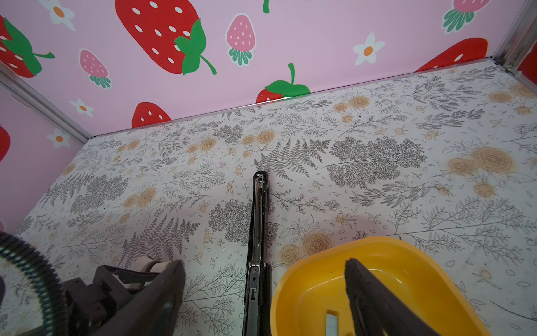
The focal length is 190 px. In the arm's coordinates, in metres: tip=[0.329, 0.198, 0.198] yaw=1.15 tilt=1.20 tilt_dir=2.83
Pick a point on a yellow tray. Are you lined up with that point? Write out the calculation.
Yellow tray: pixel (290, 284)
Going straight down, the gripper lands at: (304, 310)
Offset right in the picture ≈ -0.007 m
Offset up in the picture ≈ 0.016 m
Picture right, in the arm's axes = (cos(yaw), sin(yaw)) = (cos(1.15), sin(1.15)) = (0.408, 0.913)
Picture up, in the arm's axes = (-sin(yaw), cos(yaw)) = (-0.913, 0.408)
Move = offset right · picture right + offset up · picture up = -0.007 · (0.408, 0.913) + 0.016 · (-0.913, 0.408) = (-0.017, 0.000) m
Goal = tip + move = (0.329, 0.198) + (-0.017, 0.000) = (0.312, 0.198) m
Distance to move = √((-0.017)² + 0.000²) = 0.017 m
Lined up (within 0.02 m)? 0.017 < 0.02, so yes
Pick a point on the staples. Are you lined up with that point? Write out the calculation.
Staples: pixel (332, 323)
Going straight down, the gripper lands at: (304, 310)
Offset right in the picture ≈ 0.029 m
Offset up in the picture ≈ -0.012 m
Picture right, in the arm's axes = (cos(yaw), sin(yaw)) = (cos(1.15), sin(1.15)) = (0.408, 0.913)
Picture up, in the arm's axes = (-sin(yaw), cos(yaw)) = (-0.913, 0.408)
Move = offset right · picture right + offset up · picture up = 0.029 · (0.408, 0.913) + (-0.012) · (-0.913, 0.408) = (0.023, 0.022) m
Goal = tip + move = (0.329, 0.198) + (0.023, 0.022) = (0.352, 0.220) m
Distance to move = √(0.023² + 0.022²) = 0.032 m
Lined up (within 0.02 m)? 0.032 ≥ 0.02, so no
